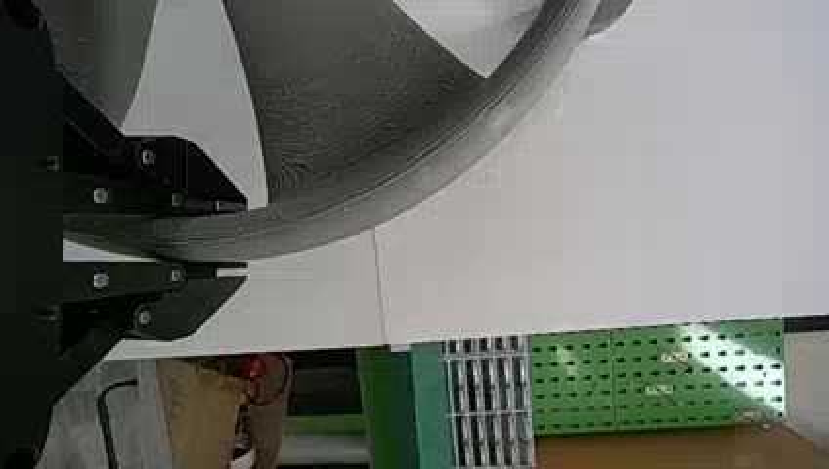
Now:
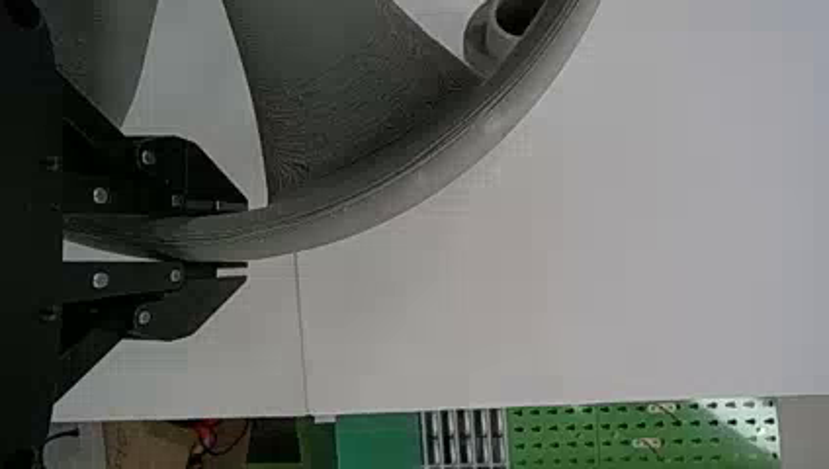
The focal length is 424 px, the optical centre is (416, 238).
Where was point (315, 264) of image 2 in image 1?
hidden
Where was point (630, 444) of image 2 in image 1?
[644, 391]
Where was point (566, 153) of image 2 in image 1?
[628, 92]
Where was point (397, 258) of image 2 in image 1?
[468, 196]
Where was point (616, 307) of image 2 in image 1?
[673, 237]
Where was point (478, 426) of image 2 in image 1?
[501, 376]
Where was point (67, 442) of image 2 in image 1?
[124, 393]
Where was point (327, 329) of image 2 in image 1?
[402, 264]
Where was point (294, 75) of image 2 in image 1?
moved
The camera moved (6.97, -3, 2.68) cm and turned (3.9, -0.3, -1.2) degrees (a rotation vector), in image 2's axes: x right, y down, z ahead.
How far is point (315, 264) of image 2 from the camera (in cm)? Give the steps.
Match in image 1: hidden, so can't triangulate
Depth by eye ≈ 39.0 cm
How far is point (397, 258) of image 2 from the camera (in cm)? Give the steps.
Match in image 1: (468, 196)
Lens distortion: small
Corrected for the turn = (468, 196) rotated by (-3.9, 0.3, 1.2) degrees = (471, 226)
Parallax in x = 471 - 397 = 74 px
Pixels from centre = 471 - 416 = 55 px
Depth = (focal length · move right - pixels from centre · move ahead) / parallax = (424 · 6.97 - 55 · 2.68) / 74 = (2955.28 - 147.4) / 74 = 2807.88 / 74 = 37.9 cm
